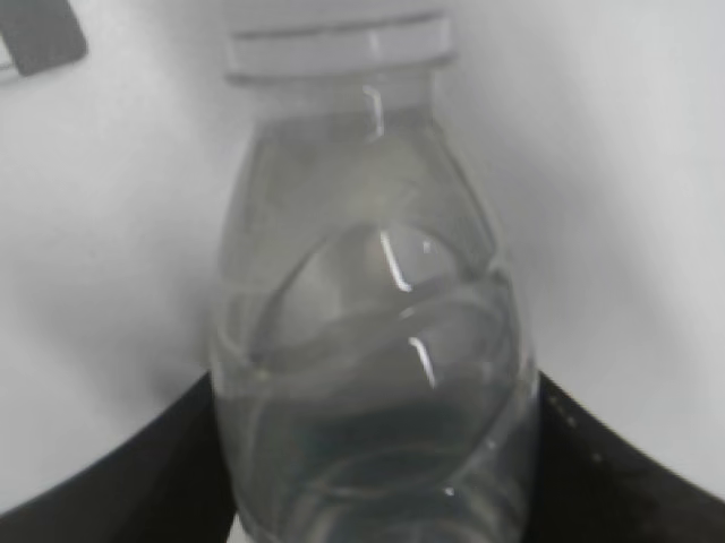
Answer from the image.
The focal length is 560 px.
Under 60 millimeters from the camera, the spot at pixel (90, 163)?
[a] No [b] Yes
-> [a]
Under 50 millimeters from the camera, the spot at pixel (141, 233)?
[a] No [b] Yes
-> [a]
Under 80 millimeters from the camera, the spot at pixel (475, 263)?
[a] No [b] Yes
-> [a]
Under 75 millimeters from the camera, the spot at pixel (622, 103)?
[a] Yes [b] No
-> [b]
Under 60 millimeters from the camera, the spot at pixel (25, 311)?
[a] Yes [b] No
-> [b]
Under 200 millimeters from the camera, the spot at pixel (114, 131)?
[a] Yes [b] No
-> [a]
